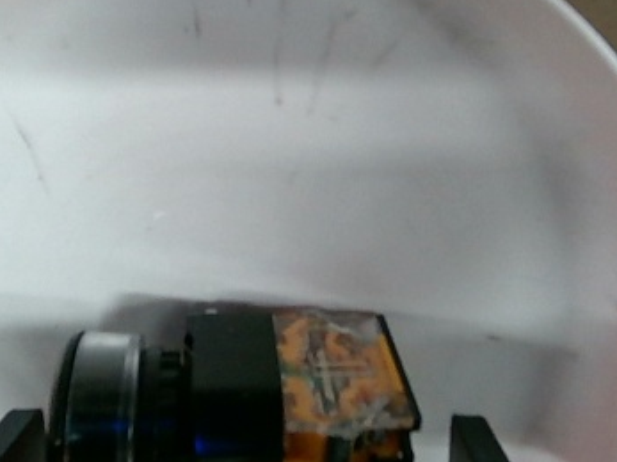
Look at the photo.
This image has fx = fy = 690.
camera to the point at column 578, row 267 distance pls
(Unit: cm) Depth: 14.4cm.
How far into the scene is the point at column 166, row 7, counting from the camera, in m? I'd estimate 0.124m.
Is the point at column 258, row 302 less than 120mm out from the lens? nope
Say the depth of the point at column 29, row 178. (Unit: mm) Looks like 141mm.
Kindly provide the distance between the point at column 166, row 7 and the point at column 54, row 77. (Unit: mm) Straight line: 27mm.
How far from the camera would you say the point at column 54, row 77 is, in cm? 13.1cm.
